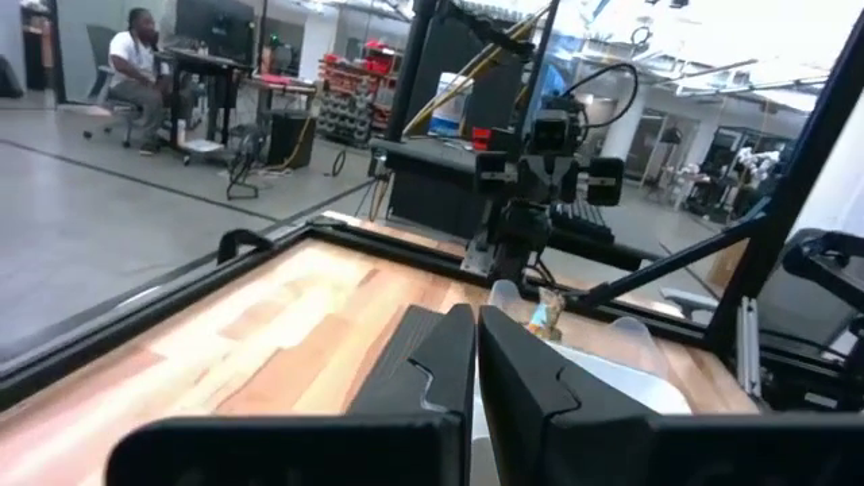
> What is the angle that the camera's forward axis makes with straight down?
Approx. 66 deg.
